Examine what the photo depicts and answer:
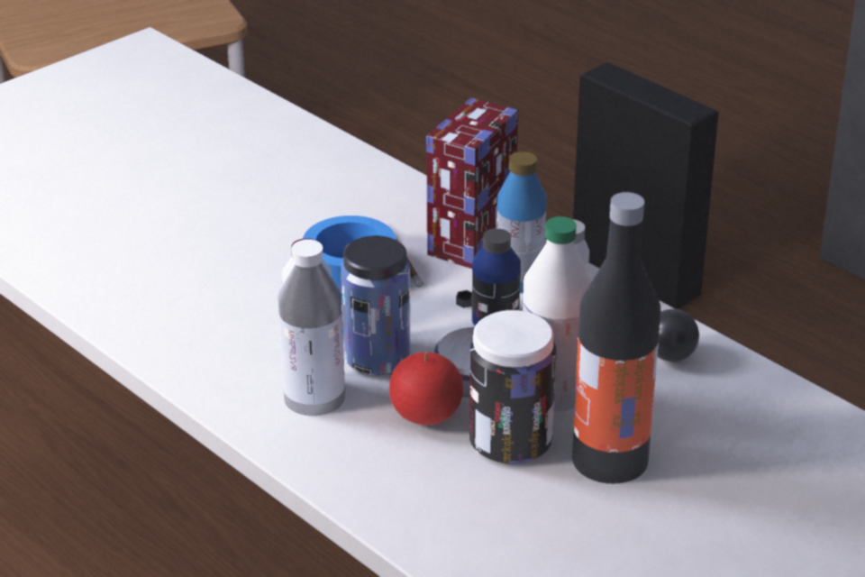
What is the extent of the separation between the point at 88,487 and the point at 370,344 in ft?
3.97

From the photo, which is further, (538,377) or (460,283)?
(460,283)

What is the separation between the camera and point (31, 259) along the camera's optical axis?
6.944 ft

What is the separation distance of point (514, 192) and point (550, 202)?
1.72 meters

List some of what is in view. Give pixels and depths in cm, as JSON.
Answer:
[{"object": "jar", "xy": [512, 387], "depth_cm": 174.7}]

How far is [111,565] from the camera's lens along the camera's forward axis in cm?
281.9

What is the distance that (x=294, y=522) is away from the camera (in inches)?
114.19

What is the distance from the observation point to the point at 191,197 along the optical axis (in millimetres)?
2229

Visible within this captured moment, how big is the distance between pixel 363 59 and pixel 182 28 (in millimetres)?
945

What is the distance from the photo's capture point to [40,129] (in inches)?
93.33

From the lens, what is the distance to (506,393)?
175.2cm

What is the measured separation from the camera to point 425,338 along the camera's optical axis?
198.5 cm

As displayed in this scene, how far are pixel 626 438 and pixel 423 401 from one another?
0.21m

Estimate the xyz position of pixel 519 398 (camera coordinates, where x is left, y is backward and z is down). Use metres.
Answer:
(-0.084, -1.755, 0.105)

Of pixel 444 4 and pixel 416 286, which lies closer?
pixel 416 286

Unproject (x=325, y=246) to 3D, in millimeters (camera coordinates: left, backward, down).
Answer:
(123, -2094, -48)

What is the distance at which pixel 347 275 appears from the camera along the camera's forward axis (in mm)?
1872

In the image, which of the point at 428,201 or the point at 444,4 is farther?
the point at 444,4
